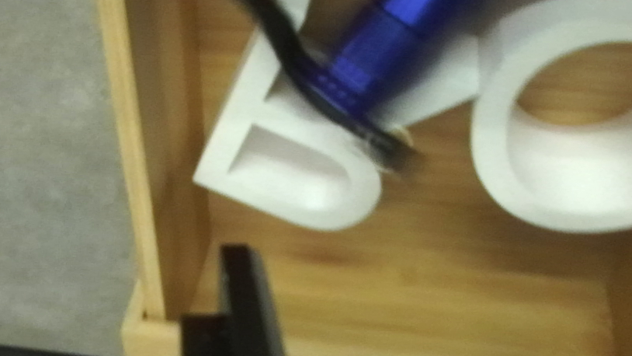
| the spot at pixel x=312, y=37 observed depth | 0.26 m |
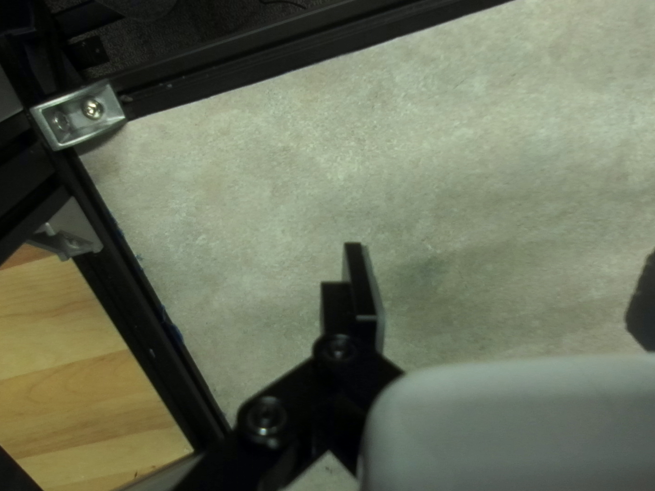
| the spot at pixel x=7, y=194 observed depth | 0.17 m |
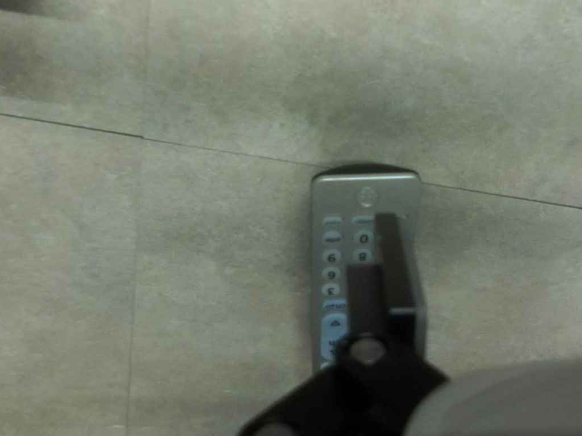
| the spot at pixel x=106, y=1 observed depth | 0.24 m |
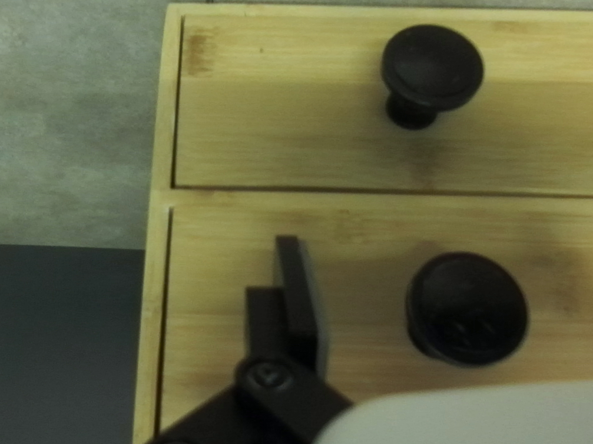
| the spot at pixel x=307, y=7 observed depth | 0.23 m |
